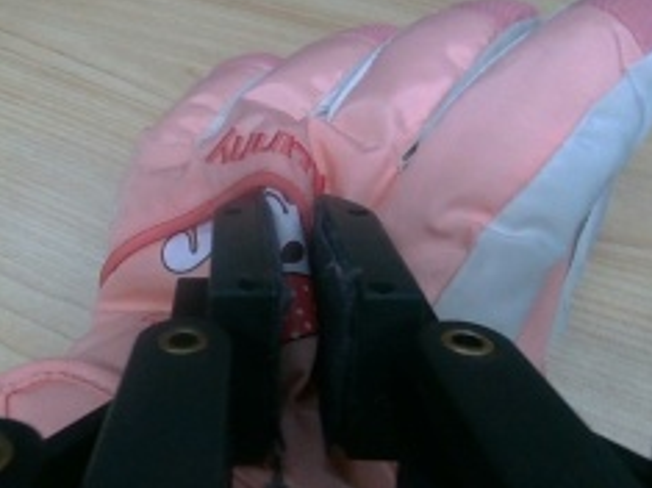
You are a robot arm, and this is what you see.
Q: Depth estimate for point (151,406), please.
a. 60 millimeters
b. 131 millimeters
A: a
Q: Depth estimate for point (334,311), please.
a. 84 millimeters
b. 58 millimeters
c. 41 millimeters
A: a
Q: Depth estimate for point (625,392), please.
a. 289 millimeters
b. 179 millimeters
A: b
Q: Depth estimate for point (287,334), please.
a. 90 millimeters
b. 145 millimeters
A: a
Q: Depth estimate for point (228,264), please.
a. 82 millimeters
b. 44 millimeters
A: a
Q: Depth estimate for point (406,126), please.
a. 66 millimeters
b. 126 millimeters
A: b
